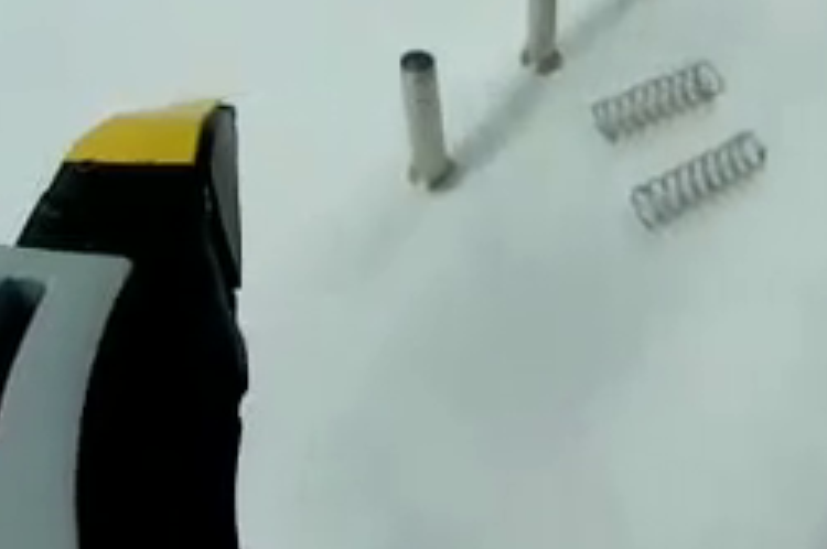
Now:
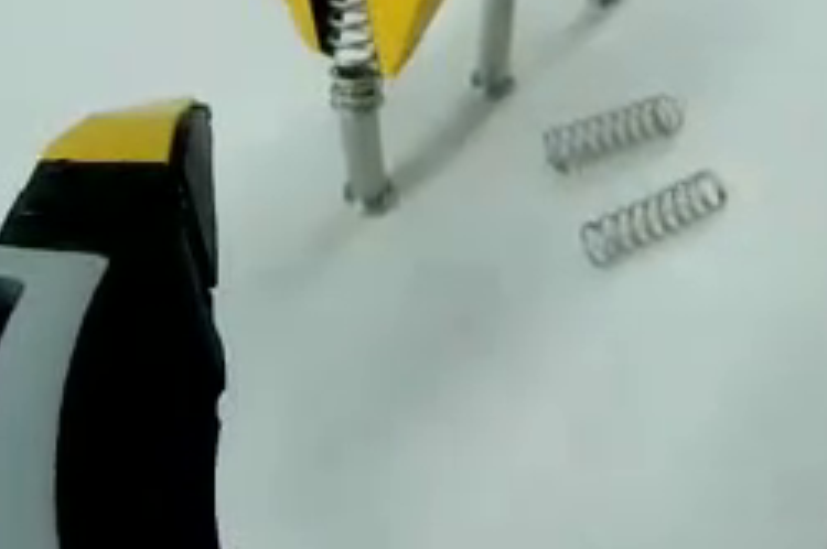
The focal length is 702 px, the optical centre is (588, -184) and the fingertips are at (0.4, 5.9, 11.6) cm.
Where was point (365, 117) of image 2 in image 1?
[427, 102]
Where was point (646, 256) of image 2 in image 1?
[693, 216]
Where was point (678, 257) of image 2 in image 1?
[723, 217]
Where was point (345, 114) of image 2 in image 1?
[410, 101]
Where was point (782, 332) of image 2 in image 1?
[821, 283]
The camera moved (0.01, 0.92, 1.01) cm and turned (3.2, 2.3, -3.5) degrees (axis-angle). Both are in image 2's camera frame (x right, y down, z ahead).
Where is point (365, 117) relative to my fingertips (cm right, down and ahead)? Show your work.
Same point in image 1: (427, 102)
Lens distortion: too large to triangulate
Depth by eye ≈ 18.4 cm
Right of the camera ≈ -6.5 cm
Down from the camera ≈ 8.8 cm
From the fingertips = (right, down, depth) − fingertips = (-6.5, 8.8, 18.4) − (0.4, 5.9, 11.6) = (-6.9, 2.9, 6.8) cm
Between the fingers? no
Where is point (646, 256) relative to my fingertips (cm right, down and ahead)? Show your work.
Same point in image 1: (693, 216)
Lens distortion: too large to triangulate
Depth by eye ≈ 19.5 cm
Right of the camera ≈ 1.9 cm
Down from the camera ≈ 14.3 cm
From the fingertips = (right, down, depth) − fingertips = (1.9, 14.3, 19.5) − (0.4, 5.9, 11.6) = (1.5, 8.4, 7.9) cm
Between the fingers? no
